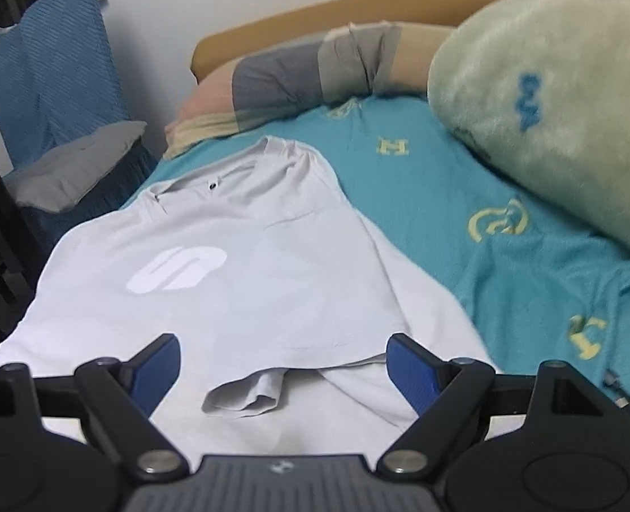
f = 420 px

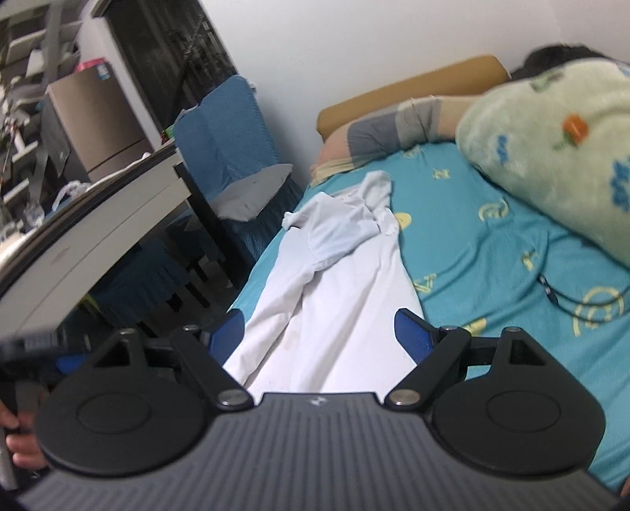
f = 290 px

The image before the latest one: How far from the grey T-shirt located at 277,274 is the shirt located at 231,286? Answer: 1.6 in
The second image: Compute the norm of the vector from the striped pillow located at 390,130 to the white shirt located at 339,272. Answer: 21.9 in
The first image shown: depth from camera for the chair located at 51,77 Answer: 39.5 in
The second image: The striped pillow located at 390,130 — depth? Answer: 32.5 in
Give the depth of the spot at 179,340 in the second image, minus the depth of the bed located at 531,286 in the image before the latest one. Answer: -8.1 in
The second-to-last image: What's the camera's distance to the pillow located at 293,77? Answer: 27.2 in
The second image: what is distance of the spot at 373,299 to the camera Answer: 15.3 in
